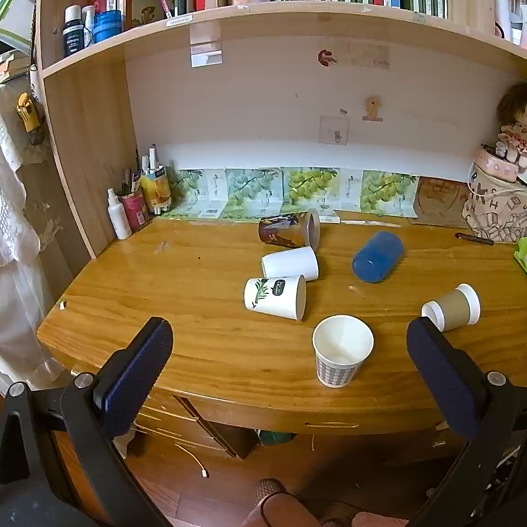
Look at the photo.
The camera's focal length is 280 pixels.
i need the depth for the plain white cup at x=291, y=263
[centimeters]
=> 46.5 centimeters
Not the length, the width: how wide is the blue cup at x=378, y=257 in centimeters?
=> 7.0 centimeters
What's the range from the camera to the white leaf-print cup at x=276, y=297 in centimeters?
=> 39.5 centimeters
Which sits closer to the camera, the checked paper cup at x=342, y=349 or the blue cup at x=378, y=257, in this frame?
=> the checked paper cup
